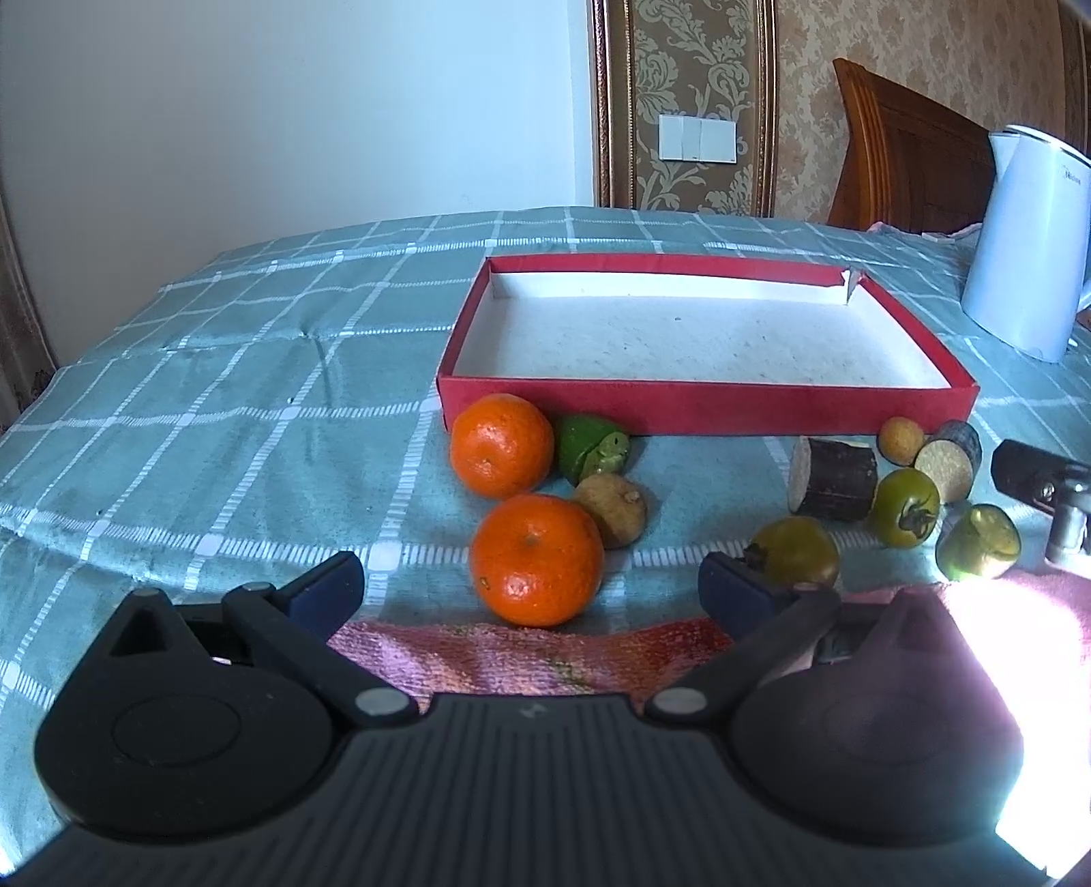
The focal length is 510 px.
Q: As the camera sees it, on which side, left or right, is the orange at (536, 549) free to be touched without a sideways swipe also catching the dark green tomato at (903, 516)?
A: left
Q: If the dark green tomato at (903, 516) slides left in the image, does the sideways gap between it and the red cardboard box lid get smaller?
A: yes
